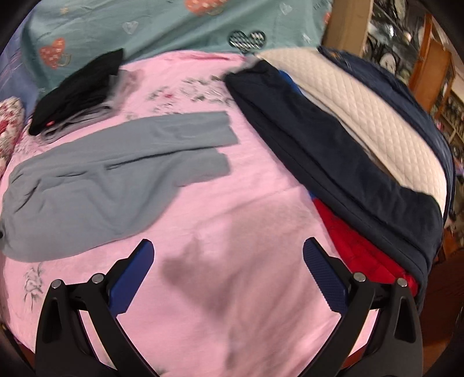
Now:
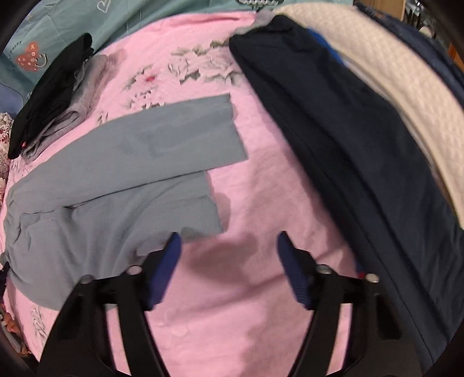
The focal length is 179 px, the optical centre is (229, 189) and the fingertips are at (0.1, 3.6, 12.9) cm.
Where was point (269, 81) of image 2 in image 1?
[251, 105]
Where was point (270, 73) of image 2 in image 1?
[252, 100]
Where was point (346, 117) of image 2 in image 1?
[298, 125]
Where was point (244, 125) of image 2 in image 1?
[236, 128]
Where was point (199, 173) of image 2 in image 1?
[212, 147]
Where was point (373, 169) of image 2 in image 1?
[317, 151]
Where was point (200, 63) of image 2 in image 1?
[204, 91]
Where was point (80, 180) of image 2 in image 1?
[115, 152]
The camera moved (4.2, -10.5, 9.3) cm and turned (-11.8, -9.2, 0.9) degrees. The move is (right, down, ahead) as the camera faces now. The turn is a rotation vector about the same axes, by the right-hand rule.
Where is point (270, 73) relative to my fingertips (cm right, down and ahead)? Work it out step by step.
Same point in image 1: (252, 100)
Lens distortion: too large to triangulate
Depth ≈ 19.3 cm
Right of the camera ≈ 5.3 cm
Down from the camera ≈ -15.0 cm
From the fingertips = (right, down, depth) - fingertips = (5.3, -15.0, 19.3) - (0.1, 3.6, 12.9) = (5.2, -18.6, 6.4) cm
Between the fingers? no
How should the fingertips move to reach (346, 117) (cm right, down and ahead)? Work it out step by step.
Same point in image 1: (298, 125)
Lens distortion: large, but it has little effect on this depth
Corrected for the turn = (298, 125) rotated by (11.8, 9.2, -0.9) degrees = (342, 70)
Disparity in y = 70 - 117 = -47 px
Pixels from centre = 70 - 189 = -119 px
Depth = (focal length · move down - pixels from centre · move ahead) / disparity = (179 · (-10.5) - (-119) · 9.3) / (-47) = (-1879.5 - (-1106.7)) / (-47) = -772.8 / (-47) = 16.4 cm
Right of the camera ≈ 13.7 cm
Down from the camera ≈ -8.4 cm
From the fingertips = (right, down, depth) - fingertips = (13.7, -8.4, 16.4) - (0.1, 3.6, 12.9) = (13.6, -12.0, 3.5) cm
Between the fingers? no
